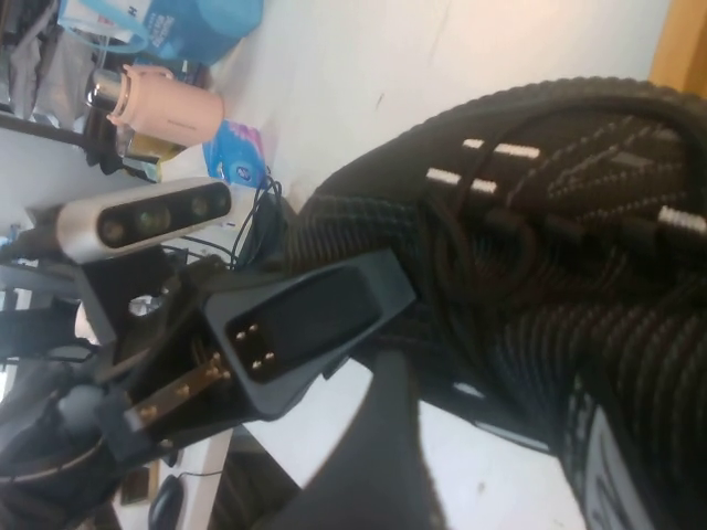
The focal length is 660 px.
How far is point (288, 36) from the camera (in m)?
0.940
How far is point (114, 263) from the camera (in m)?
0.303
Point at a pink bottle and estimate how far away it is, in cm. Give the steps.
Position in the image: (172, 110)
Edge pixels: (145, 133), (167, 68)
Apparent size = √((167 - 145)² + (133 - 68)²) = 69 px
Physical size ≈ 11.9 cm
Distance = focal length · physical size / apparent size = 660 · 11.9 / 69 = 113.8 cm
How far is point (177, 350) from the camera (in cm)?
24.9
